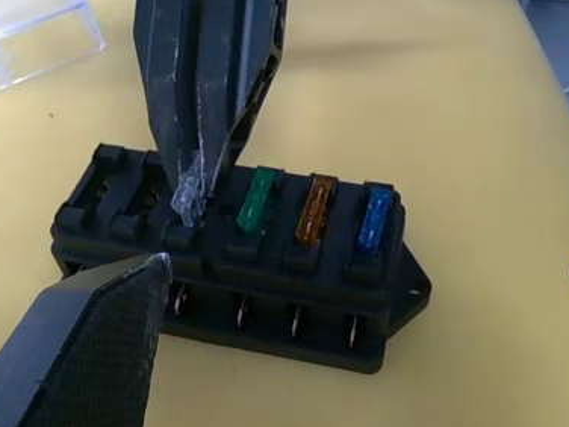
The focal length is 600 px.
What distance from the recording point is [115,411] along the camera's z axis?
7.9cm

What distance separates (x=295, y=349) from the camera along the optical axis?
15.4cm

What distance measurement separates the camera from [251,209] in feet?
0.49

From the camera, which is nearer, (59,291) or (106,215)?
(59,291)

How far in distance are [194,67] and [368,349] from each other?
8.2 cm

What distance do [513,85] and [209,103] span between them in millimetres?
144

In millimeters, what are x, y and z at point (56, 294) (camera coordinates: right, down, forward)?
(-29, 10, 76)

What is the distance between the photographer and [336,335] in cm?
15.4

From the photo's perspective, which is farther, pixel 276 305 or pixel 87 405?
pixel 276 305

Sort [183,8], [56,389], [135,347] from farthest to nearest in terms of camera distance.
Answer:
[183,8], [135,347], [56,389]

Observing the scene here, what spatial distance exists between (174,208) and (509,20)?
0.618 ft

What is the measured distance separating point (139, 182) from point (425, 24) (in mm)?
158

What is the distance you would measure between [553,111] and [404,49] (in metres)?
0.07

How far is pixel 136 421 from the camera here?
0.09 metres

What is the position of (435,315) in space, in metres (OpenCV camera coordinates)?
(0.044, 0.030, 0.170)

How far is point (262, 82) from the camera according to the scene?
14.9 cm

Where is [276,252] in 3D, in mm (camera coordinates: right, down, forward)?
(-2, 10, 147)

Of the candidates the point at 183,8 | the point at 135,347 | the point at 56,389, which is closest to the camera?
the point at 56,389

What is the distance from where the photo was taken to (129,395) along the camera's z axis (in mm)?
85

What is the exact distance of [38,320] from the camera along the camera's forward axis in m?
0.07

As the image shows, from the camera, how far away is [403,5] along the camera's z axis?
26.8 cm

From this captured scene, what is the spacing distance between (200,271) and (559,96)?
0.535 ft

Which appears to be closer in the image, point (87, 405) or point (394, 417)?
point (87, 405)
